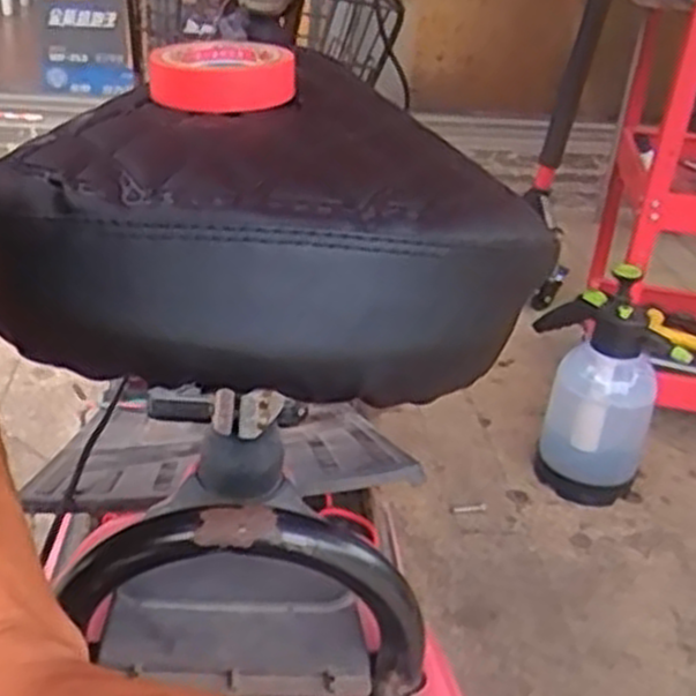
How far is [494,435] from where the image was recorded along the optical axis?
4.875 feet

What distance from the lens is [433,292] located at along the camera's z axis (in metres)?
0.282

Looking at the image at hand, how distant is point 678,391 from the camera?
1.489 m

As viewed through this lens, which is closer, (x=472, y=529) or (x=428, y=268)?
(x=428, y=268)

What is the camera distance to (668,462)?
1.466m

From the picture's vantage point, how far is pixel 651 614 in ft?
3.906

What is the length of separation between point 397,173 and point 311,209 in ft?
0.163

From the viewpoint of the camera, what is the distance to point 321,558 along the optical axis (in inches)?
13.17

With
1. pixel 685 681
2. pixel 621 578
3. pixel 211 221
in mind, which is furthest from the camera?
pixel 621 578

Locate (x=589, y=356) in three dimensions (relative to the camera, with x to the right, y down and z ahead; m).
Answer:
(0.344, 0.011, 1.325)

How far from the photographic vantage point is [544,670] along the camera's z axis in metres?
1.114

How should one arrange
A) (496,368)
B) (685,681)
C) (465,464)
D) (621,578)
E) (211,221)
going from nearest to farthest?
(211,221), (685,681), (621,578), (465,464), (496,368)

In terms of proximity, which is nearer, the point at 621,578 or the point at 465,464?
the point at 621,578

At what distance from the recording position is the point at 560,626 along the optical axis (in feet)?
3.848

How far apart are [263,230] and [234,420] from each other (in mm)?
165

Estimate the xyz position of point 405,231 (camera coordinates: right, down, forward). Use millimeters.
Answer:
(17, -35, 274)

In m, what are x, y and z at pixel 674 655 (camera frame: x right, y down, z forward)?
(0.393, 0.371, 1.136)

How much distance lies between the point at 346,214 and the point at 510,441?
4.164ft

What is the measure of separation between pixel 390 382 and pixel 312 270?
1.77 inches

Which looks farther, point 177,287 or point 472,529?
point 472,529

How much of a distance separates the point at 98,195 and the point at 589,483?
122.0cm

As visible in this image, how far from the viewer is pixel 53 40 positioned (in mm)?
1981

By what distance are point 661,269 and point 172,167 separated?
2104 millimetres
